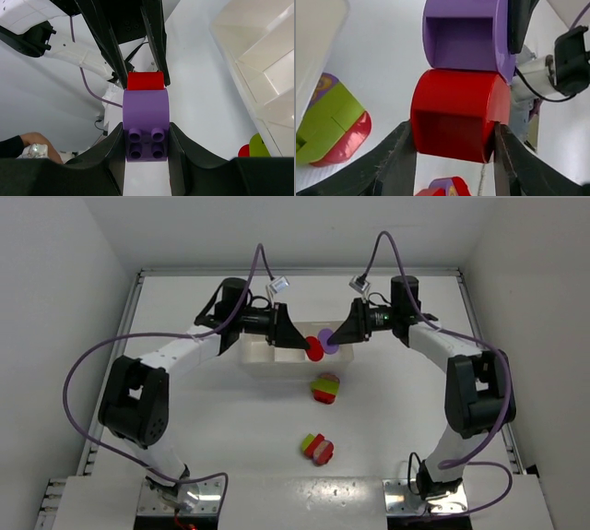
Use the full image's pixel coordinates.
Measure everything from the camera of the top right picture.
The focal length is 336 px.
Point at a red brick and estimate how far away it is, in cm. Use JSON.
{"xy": [450, 115], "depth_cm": 12.6}
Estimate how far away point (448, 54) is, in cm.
13.9
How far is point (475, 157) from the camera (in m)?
0.13
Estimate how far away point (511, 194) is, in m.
0.09
